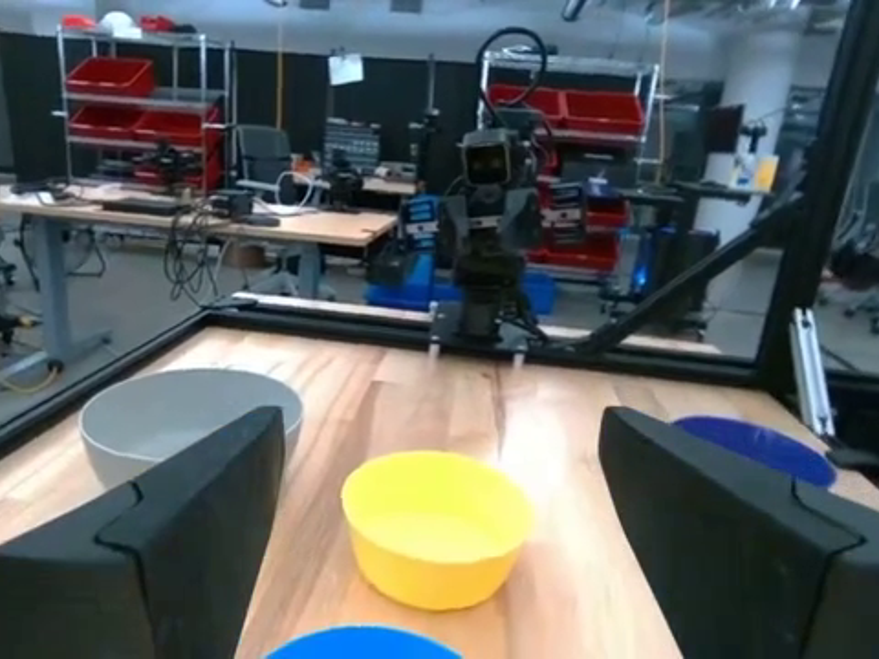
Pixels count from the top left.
### By how much, and which way, is the grey bowl seen at (158, 412) off to the side of the gripper?
a. left 20.3 cm
b. right 20.3 cm
a

### How much more forward travel do the fingers need to be level with the yellow bowl seen at (438, 515)?
a. 25.4 cm
b. 83.3 cm
c. 46.0 cm
a

### If the gripper moves 80 cm in the direction it points, is it still short of the grey bowl seen at (158, 412), or not?
a. Yes
b. No
b

### Given the wrist camera frame, should the end effector be moved up or down to point directly at the yellow bowl seen at (438, 515)?
a. up
b. down
b

